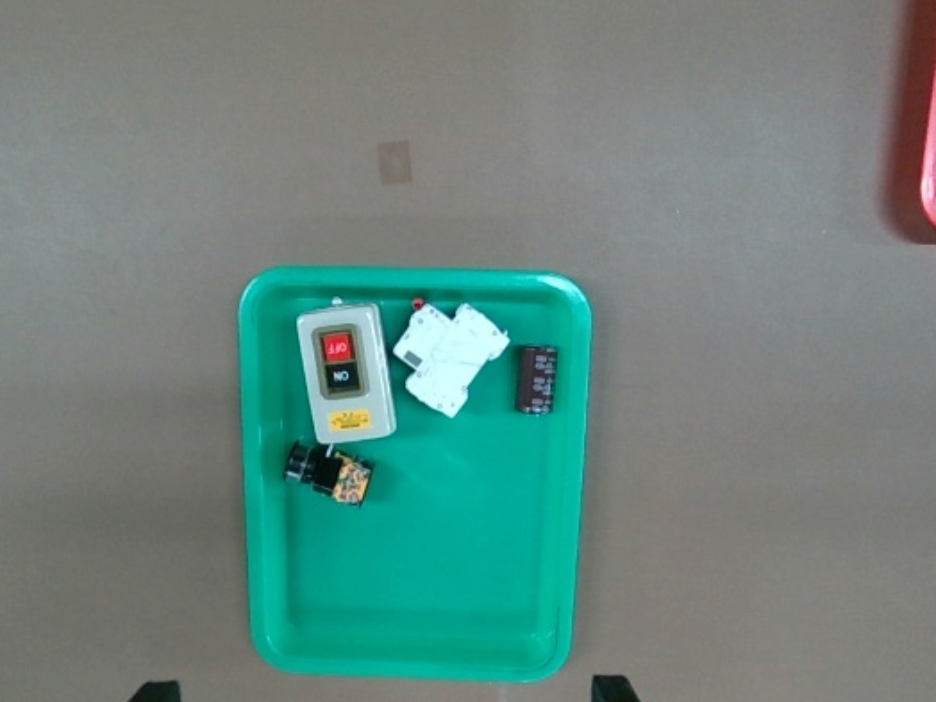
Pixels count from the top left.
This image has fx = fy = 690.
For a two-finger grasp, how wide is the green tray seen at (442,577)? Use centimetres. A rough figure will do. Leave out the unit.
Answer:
26
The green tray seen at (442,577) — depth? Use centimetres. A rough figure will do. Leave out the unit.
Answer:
59
